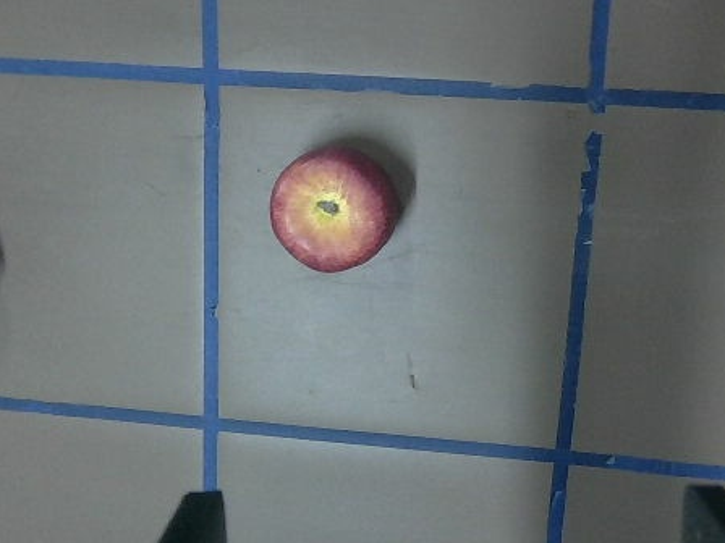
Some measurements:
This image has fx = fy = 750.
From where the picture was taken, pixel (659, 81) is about 0.393 metres away.
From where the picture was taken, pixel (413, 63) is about 0.393 metres away.
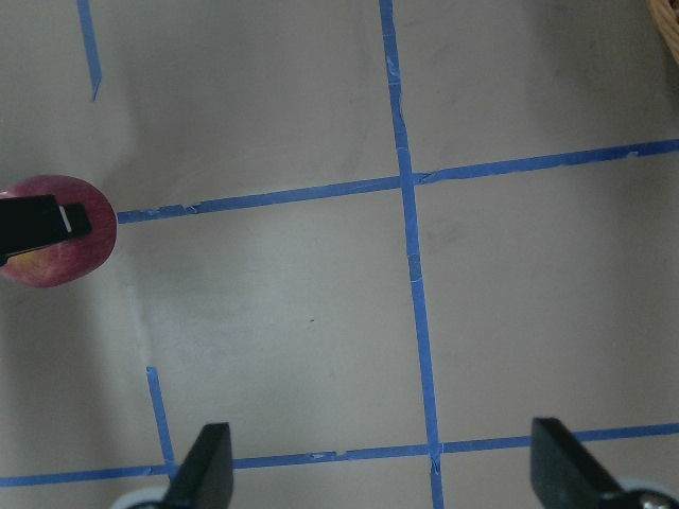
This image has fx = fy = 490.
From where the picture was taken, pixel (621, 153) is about 0.386 metres away.
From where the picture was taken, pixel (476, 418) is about 0.433 metres away.
